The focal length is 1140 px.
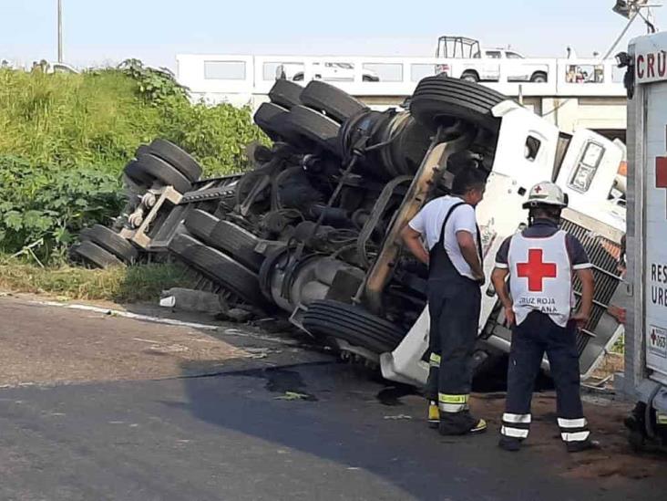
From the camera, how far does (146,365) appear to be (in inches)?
344

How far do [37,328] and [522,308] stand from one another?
558cm

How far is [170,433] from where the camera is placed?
654cm

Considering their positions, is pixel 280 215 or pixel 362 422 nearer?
pixel 362 422

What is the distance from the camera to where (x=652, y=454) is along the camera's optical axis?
241 inches

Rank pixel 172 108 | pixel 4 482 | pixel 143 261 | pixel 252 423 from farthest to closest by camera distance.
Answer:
pixel 172 108 > pixel 143 261 > pixel 252 423 > pixel 4 482

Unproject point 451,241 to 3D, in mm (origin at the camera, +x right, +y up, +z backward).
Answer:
(691, 53, -6699)

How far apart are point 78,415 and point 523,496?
115 inches

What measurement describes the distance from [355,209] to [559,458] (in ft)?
12.5

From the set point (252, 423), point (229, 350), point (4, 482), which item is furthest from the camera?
point (229, 350)

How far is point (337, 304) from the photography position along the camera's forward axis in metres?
7.77

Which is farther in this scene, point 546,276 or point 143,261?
point 143,261

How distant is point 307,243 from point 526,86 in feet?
71.4

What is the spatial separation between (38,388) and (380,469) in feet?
9.68

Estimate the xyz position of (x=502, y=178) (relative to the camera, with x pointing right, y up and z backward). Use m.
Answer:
(1.08, 0.46, -7.32)

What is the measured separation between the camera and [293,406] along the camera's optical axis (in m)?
7.42

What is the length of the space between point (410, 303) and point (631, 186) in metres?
2.52

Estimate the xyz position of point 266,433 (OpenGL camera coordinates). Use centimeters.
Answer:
(-39, -106, -664)

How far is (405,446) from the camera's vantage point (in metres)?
6.38

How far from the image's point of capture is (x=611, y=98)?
3092cm

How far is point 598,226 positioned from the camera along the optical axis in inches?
294

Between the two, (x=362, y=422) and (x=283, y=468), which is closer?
(x=283, y=468)

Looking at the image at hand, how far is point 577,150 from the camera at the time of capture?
7.56 m
